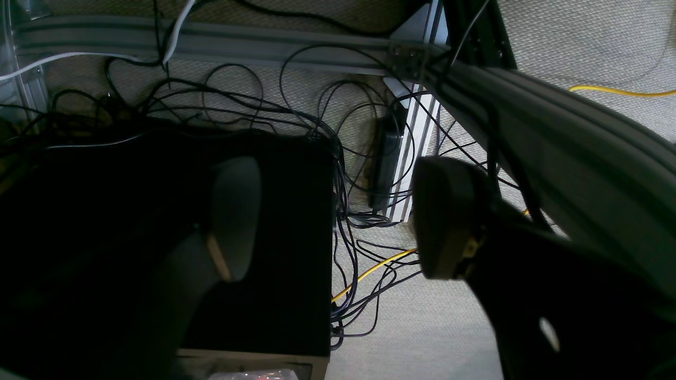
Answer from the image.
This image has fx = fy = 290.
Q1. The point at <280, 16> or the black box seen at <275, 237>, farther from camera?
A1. The point at <280, 16>

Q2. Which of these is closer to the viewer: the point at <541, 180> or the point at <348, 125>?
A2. The point at <541, 180>

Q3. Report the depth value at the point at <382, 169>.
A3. 0.671 meters

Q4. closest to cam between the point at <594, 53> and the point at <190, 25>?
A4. The point at <190, 25>

